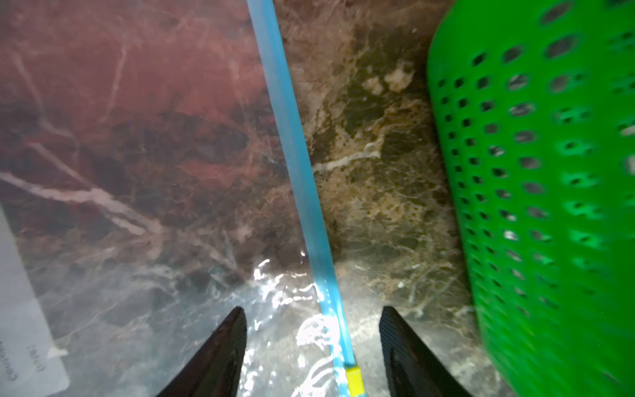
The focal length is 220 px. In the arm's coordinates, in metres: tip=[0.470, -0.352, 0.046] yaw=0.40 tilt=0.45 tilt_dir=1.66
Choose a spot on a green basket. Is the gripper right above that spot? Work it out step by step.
Green basket: at (532, 65)
Going straight down, the gripper lands at: (305, 292)
Error right in the image ≈ 0.054 m
Error up in the image ≈ 0.082 m
Image right, in the arm's axes = (cos(yaw), sin(yaw)) = (cos(0.40), sin(0.40)) = (0.921, 0.389)
Image up, in the arm's axes = (-sin(yaw), cos(yaw)) = (-0.389, 0.921)
Move = error right * image right + error up * image up = 0.054 * (0.921, 0.389) + 0.082 * (-0.389, 0.921) = (0.018, 0.097) m
New position = tip + move = (0.470, -0.352) + (0.018, 0.097) = (0.488, -0.255) m
Distance to move = sqrt(0.018^2 + 0.097^2) = 0.099 m
Lined up (within 0.02 m)? 0.099 >= 0.02, so no
